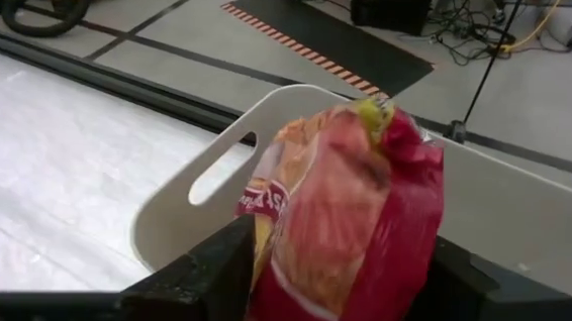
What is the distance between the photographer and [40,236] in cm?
21.8

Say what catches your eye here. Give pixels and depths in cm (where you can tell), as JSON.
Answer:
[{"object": "clear tray", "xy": [211, 158]}, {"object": "red-pink noodle packet", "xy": [338, 218], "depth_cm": 7.4}]

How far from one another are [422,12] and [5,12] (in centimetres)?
266.1

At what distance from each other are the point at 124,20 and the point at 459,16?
214.3 cm

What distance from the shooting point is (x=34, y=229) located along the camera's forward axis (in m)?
0.22

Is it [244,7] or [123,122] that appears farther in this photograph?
[244,7]

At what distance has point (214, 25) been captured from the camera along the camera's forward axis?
2.10 m

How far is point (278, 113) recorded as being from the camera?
0.19m

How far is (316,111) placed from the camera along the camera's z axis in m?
0.19

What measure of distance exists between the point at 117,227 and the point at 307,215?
192mm

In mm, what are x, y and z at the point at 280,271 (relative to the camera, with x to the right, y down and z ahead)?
(-1, 27, 79)

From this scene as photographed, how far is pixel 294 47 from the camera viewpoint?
75.55 inches

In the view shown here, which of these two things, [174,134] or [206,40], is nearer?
[174,134]

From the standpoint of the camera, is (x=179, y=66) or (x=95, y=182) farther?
(x=179, y=66)

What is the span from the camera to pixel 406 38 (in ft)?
6.46

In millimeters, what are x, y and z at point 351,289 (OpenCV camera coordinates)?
(14, 28, 71)

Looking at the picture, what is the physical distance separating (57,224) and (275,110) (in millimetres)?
174

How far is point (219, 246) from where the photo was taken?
0.255 ft
